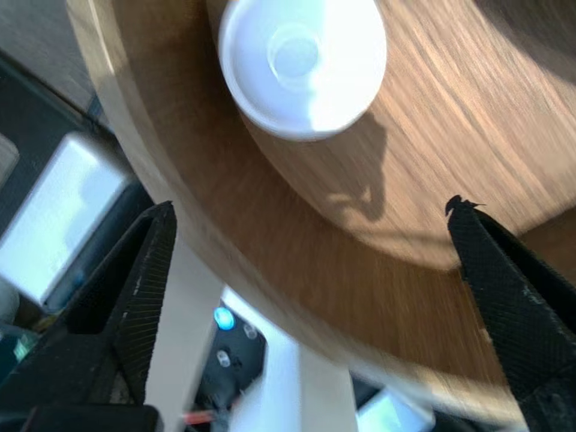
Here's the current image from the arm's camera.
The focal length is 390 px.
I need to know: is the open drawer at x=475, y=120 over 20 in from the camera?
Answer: No.
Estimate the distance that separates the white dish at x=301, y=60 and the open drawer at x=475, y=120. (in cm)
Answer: 11.7
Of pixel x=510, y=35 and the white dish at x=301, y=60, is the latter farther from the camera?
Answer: No.
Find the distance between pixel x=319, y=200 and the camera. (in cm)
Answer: 27.4
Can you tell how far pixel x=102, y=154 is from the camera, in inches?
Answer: 10.6
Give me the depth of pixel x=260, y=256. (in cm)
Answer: 18.9
